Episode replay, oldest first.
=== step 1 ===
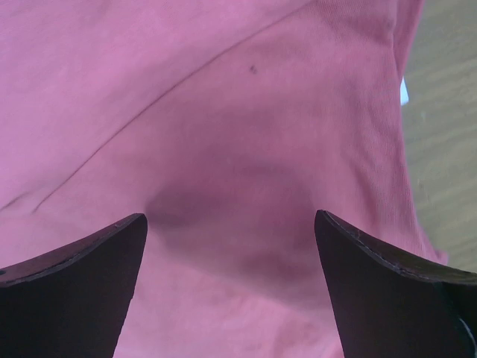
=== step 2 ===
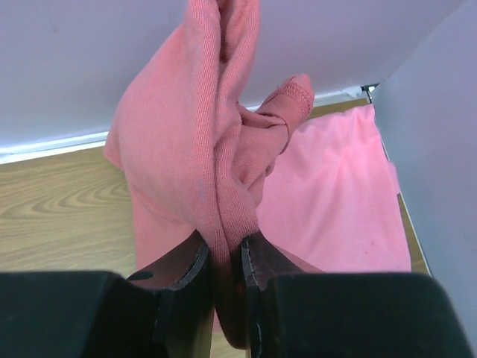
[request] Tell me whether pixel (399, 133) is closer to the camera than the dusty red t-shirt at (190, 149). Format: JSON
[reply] {"answer": false}
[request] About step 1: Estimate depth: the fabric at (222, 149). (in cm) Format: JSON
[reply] {"answer_cm": 16.7}
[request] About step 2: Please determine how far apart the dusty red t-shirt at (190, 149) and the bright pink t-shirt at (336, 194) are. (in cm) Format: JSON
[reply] {"answer_cm": 25.2}
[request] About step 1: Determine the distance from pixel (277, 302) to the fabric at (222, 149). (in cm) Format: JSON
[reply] {"answer_cm": 11.0}
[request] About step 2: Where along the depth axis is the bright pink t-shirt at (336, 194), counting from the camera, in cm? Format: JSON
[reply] {"answer_cm": 33.1}
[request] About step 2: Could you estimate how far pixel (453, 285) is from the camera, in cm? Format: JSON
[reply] {"answer_cm": 38.3}
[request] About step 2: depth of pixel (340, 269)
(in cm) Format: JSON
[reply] {"answer_cm": 30.6}
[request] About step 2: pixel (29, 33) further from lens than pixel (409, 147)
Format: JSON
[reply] {"answer": false}
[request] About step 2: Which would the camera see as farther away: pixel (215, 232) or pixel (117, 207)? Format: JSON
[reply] {"answer": "pixel (117, 207)"}
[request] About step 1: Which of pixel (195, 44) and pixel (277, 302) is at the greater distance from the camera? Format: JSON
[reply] {"answer": "pixel (277, 302)"}
